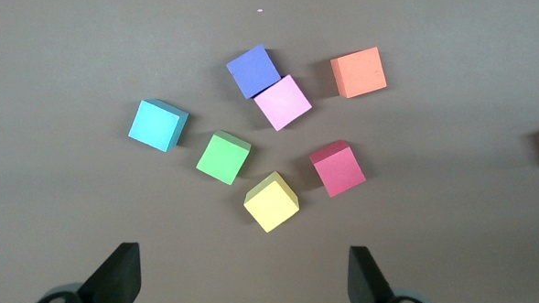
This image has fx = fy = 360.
<question>In a photo editor, should I drag the orange block at (359, 71) right or left to bring it horizontally closer to the yellow block at (271, 201)?</question>
<answer>Left</answer>
<question>Would the left-right distance between the green block at (224, 156) and the pink block at (334, 162) start shrinking if the green block at (224, 156) rolled toward the left of the picture?</question>
<answer>No</answer>
<question>Placing a thin print of this photo face up on a lightbox and looking down, which side would the orange block at (359, 71) appear on: right or left?</question>
<answer>Right</answer>
<question>If the pink block at (334, 162) and the green block at (224, 156) were both pushed leftward across the camera's view, which of the green block at (224, 156) or the pink block at (334, 162) would be in the lead?</question>
<answer>The green block</answer>
